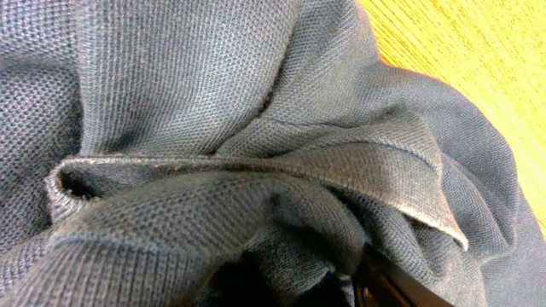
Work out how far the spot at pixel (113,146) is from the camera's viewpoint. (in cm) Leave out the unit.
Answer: 8.6
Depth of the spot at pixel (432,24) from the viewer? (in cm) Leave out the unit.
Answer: 13.9
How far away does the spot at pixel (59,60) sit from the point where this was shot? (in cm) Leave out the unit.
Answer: 7.9
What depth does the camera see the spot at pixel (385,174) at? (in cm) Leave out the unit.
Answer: 8.7
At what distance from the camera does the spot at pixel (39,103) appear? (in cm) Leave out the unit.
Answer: 7.9
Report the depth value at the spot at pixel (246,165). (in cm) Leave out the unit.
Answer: 8.5
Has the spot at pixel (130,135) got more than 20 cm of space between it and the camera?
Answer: Nope
